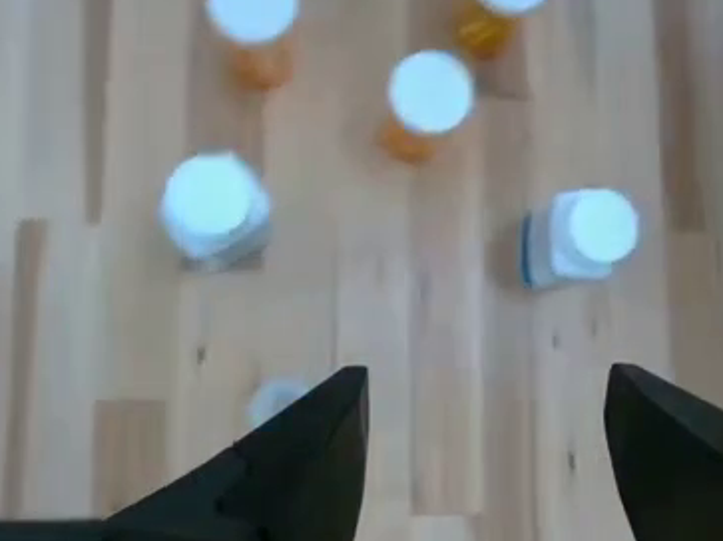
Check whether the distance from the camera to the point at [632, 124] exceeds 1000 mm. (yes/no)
no
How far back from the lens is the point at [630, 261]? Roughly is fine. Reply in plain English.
405 mm or so.
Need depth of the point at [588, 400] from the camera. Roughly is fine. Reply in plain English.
I'd say 391 mm.
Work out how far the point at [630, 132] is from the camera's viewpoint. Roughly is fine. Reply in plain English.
Roughly 417 mm.
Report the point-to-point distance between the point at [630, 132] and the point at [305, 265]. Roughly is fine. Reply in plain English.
~229 mm
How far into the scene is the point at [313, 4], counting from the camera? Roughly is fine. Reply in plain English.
Somewhere near 409 mm.
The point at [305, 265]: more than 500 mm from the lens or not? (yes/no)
no
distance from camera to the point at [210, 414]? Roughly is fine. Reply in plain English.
That's 372 mm.
